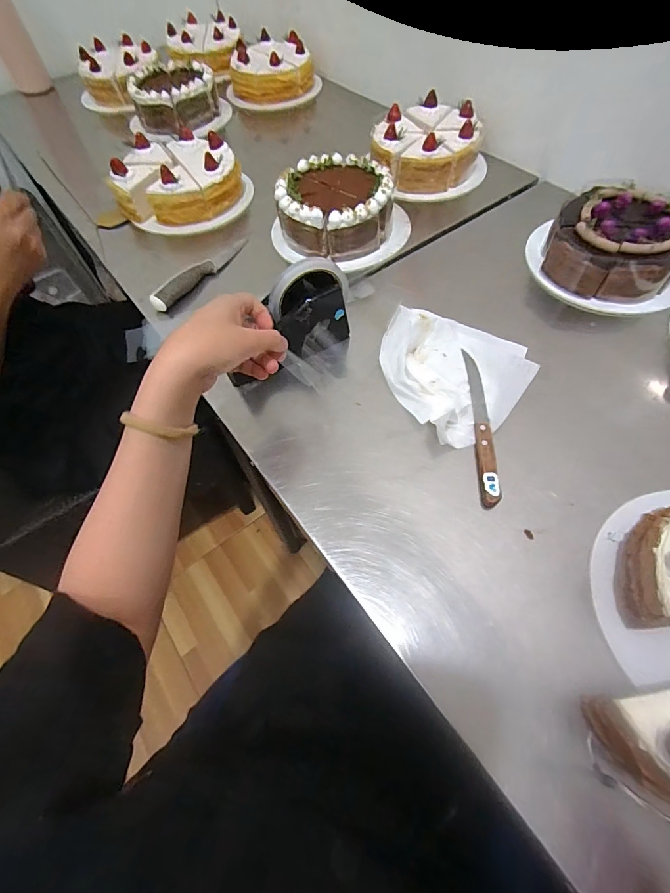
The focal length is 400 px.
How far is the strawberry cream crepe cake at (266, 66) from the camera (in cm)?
84.5
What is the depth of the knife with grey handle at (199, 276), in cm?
56.3
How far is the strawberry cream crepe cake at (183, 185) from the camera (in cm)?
64.7
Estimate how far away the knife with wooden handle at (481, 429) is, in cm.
43.2
